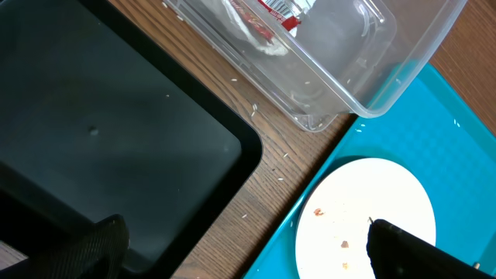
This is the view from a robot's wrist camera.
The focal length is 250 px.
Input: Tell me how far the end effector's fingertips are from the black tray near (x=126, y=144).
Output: Close to 7.3 in.
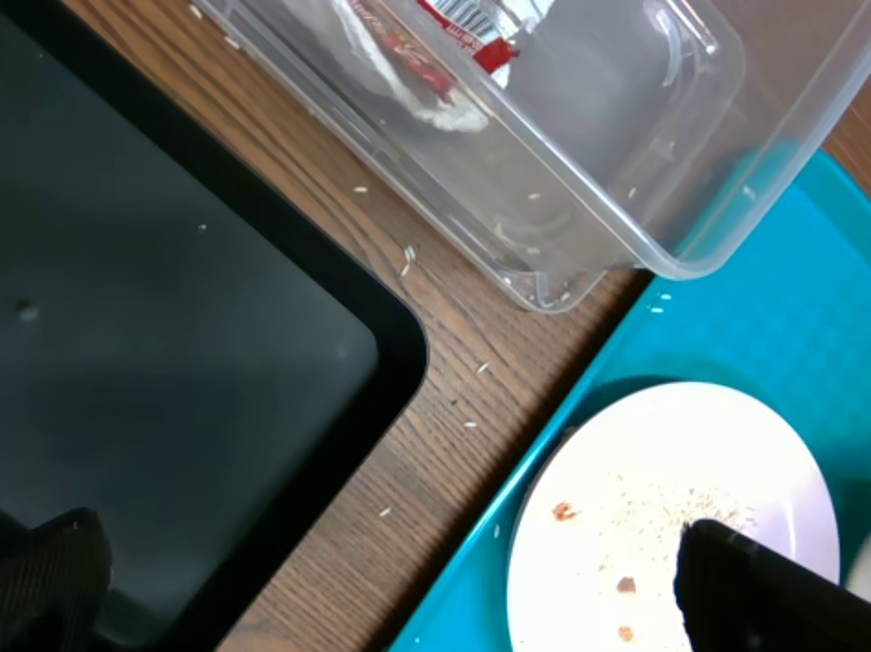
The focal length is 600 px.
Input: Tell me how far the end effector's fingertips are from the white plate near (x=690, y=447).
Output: Close to 10.0 in.
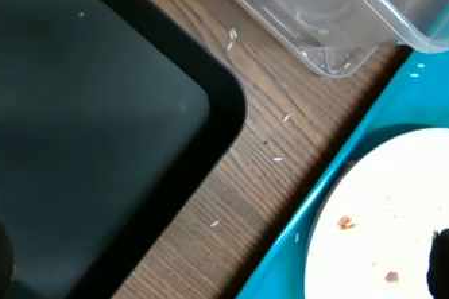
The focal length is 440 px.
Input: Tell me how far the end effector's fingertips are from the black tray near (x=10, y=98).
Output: Close to 7.4 in.
